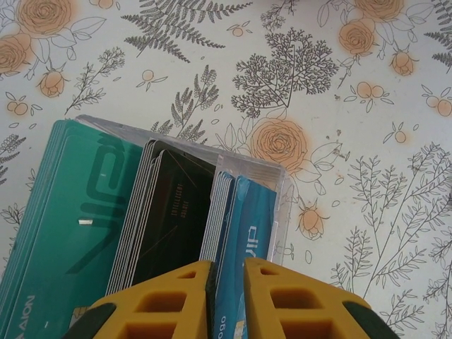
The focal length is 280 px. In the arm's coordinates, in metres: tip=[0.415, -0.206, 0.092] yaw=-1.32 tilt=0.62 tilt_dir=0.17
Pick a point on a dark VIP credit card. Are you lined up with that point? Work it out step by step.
Dark VIP credit card: pixel (176, 220)
Going straight down, the gripper lands at: (224, 258)
Error right in the image ≈ -0.022 m
Error up in the image ≈ 0.018 m
Image right, in the arm's axes = (cos(yaw), sin(yaw)) = (cos(-1.32), sin(-1.32)) = (0.248, -0.969)
Image up, in the arm's axes = (-sin(yaw), cos(yaw)) = (0.969, 0.248)
Move = error right × image right + error up × image up = -0.022 × (0.248, -0.969) + 0.018 × (0.969, 0.248) = (0.012, 0.026) m
Target = tip + move = (0.415, -0.206) + (0.012, 0.026) = (0.427, -0.180) m
Distance to move = √(0.012² + 0.026²) = 0.029 m
Lined up (within 0.02 m)? 0.029 ≥ 0.02, so no
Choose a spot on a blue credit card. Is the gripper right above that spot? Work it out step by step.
Blue credit card: pixel (248, 234)
Going straight down, the gripper lands at: (224, 258)
Error right in the image ≈ 0.013 m
Error up in the image ≈ 0.010 m
Image right, in the arm's axes = (cos(yaw), sin(yaw)) = (cos(-1.32), sin(-1.32)) = (0.248, -0.969)
Image up, in the arm's axes = (-sin(yaw), cos(yaw)) = (0.969, 0.248)
Move = error right × image right + error up × image up = 0.013 × (0.248, -0.969) + 0.010 × (0.969, 0.248) = (0.013, -0.010) m
Target = tip + move = (0.415, -0.206) + (0.013, -0.010) = (0.428, -0.216) m
Distance to move = √(0.013² + (-0.010)²) = 0.016 m
Lined up (within 0.02 m)? 0.016 < 0.02, so yes
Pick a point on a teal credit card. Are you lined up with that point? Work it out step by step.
Teal credit card: pixel (69, 240)
Going straight down, the gripper lands at: (224, 258)
Error right in the image ≈ -0.063 m
Error up in the image ≈ 0.010 m
Image right, in the arm's axes = (cos(yaw), sin(yaw)) = (cos(-1.32), sin(-1.32)) = (0.248, -0.969)
Image up, in the arm's axes = (-sin(yaw), cos(yaw)) = (0.969, 0.248)
Move = error right × image right + error up × image up = -0.063 × (0.248, -0.969) + 0.010 × (0.969, 0.248) = (-0.006, 0.064) m
Target = tip + move = (0.415, -0.206) + (-0.006, 0.064) = (0.409, -0.142) m
Distance to move = √((-0.006)² + 0.064²) = 0.064 m
Lined up (within 0.02 m)? 0.064 ≥ 0.02, so no
